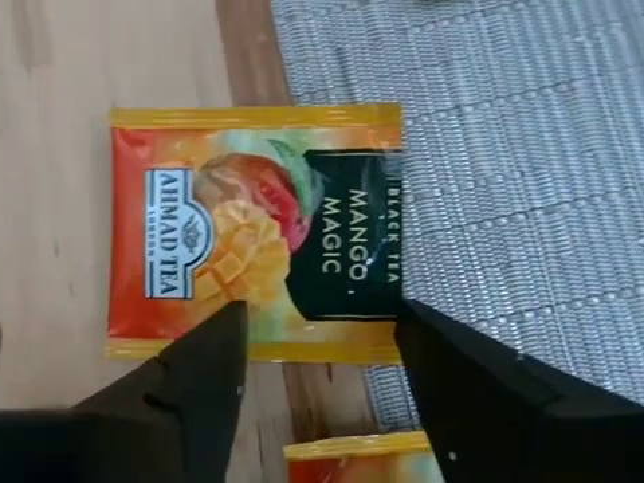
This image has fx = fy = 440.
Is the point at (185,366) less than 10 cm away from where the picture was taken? yes
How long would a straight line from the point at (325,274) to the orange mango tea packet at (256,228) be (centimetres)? 1.9
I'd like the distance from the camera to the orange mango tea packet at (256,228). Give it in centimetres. 10.0
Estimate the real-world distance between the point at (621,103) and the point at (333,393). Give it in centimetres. 9.5
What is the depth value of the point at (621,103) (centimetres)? 10.6
